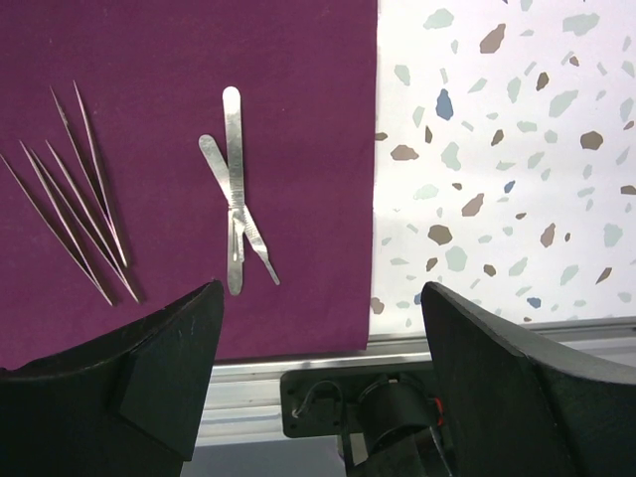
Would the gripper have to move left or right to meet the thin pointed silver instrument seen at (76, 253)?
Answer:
left
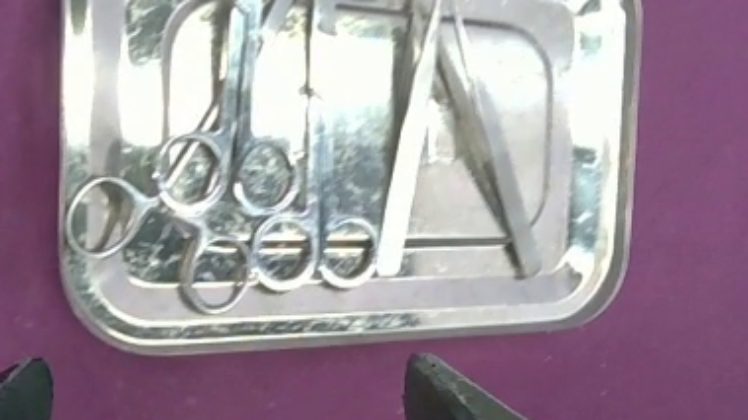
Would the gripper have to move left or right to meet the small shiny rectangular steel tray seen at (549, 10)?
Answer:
right
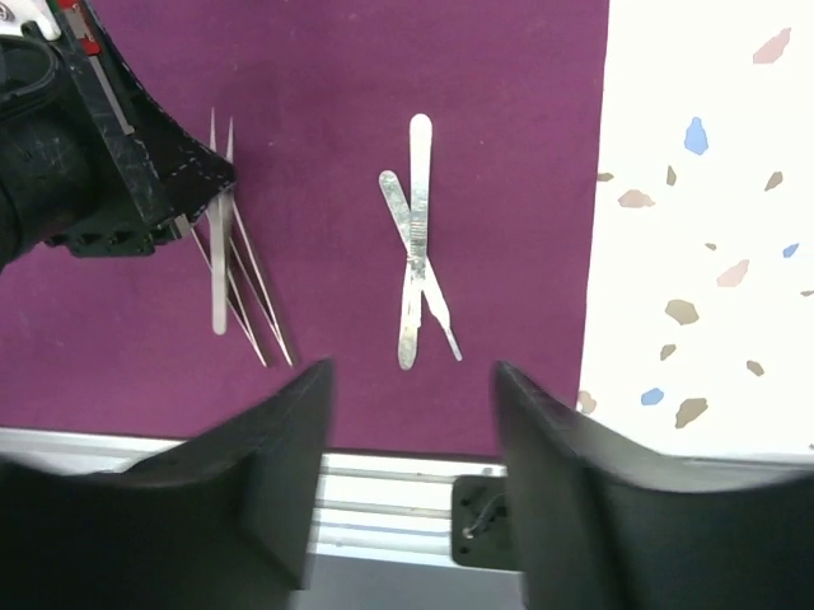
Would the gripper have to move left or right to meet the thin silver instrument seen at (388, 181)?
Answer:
left
